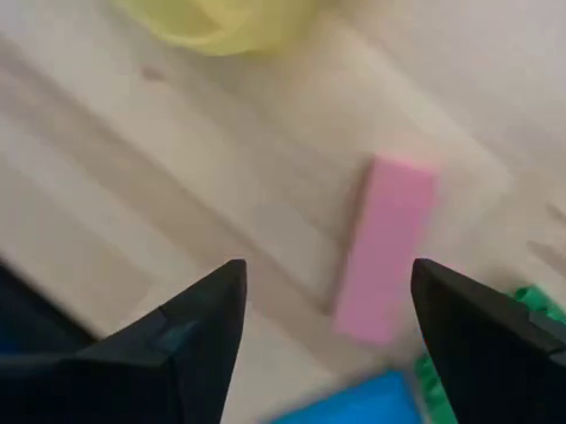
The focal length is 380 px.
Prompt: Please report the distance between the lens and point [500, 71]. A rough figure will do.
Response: 0.14 meters

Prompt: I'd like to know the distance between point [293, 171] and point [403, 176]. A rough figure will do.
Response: 0.05 meters

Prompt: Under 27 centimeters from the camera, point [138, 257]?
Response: Yes

